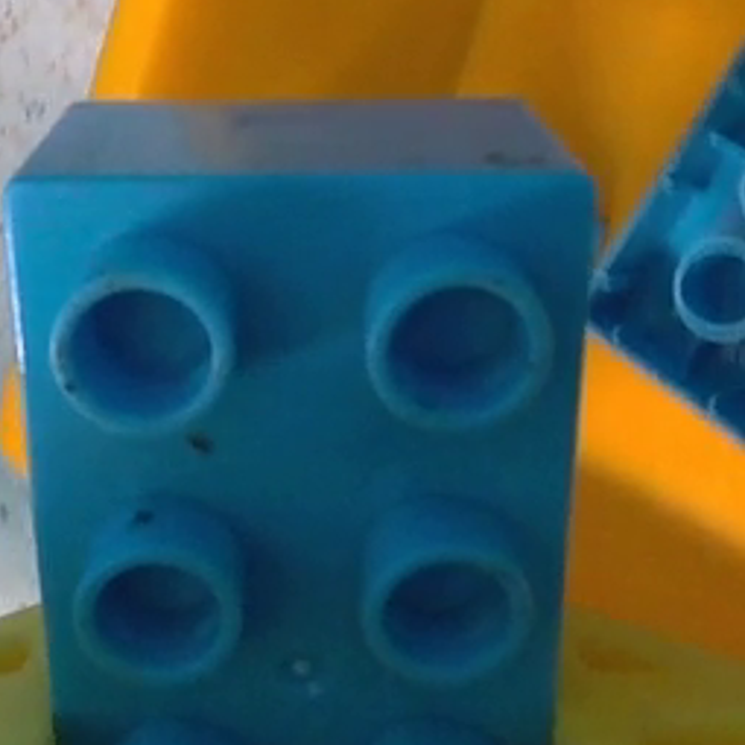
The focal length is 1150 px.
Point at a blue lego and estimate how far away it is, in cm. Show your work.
Pixel: (299, 316)
Edge pixels: (36, 511), (565, 511)
Size in the image = 565 - 36 = 529 px
Physical size ≈ 3.0 cm
Depth = focal length × physical size / size in the image = 1150 × 3.0 / 529 = 6.5 cm
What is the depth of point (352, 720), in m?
0.069
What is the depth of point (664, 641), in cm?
8.2
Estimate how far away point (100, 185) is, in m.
0.061
